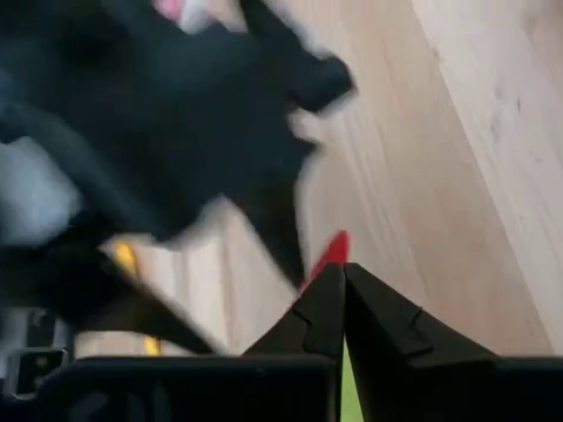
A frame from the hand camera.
How far into the scene is the surface at <425, 250>, counting from the camera?
Answer: Measured from the camera, the surface at <425, 250> is 0.204 m away.
Along the viewing direction, how far away is the surface at <99, 283>?
Answer: The surface at <99, 283> lies at roughly 0.130 m from the camera.
Roughly how far is the surface at <174, 329> from the surface at <425, 250> in the actual scene?
Answer: distance from the surface at <174, 329> to the surface at <425, 250> is roughly 0.135 m
Give me the range from the camera to the surface at <174, 329>.
Answer: The range from the camera to the surface at <174, 329> is 0.149 m.
